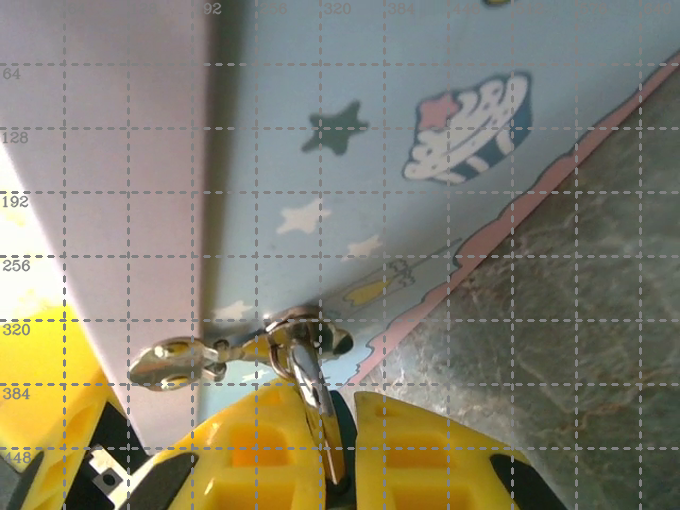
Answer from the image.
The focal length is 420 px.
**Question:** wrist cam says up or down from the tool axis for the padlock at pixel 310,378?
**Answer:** Up

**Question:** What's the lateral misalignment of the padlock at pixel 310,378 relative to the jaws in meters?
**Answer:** Left: 0.006 meters

